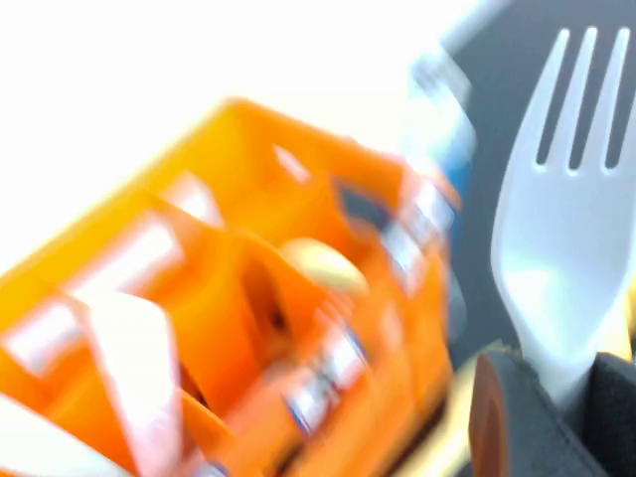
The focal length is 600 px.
[request] Give me the range from the camera to the surface at (x=488, y=101). Use cm. Number only.
[reply] 66.4
[request] Give me the range from the camera to the surface at (x=624, y=417). Use cm. Number only.
[reply] 9.6
[request] nearer the camera? the surface at (x=613, y=349) or the surface at (x=458, y=213)
[reply] surface at (x=613, y=349)
[request] How far into the scene is the surface at (x=441, y=72), counting from the camera? Use cm. Number only.
[reply] 67.6
[request] Please tell me the depth of the surface at (x=459, y=91) as seen from the camera. Use cm. Number only.
[reply] 66.8
[request] the camera and the surface at (x=539, y=427) less than 5 cm apart? Yes or no?
[reply] No.
[request] What's the 3D distance the surface at (x=624, y=417) to the surface at (x=539, y=427)? Use cm. Number only.
[reply] 2.0
